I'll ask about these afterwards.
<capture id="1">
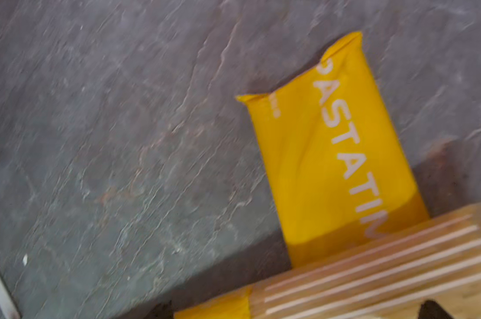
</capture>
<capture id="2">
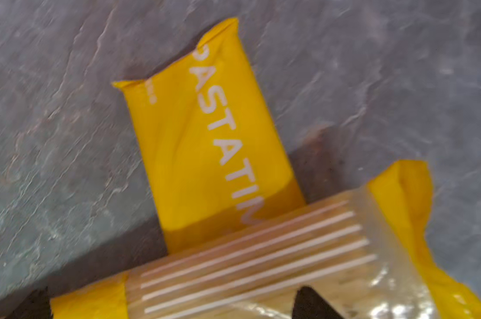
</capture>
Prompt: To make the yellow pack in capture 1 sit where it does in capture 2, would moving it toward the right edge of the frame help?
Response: no

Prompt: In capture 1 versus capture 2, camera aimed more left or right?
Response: left

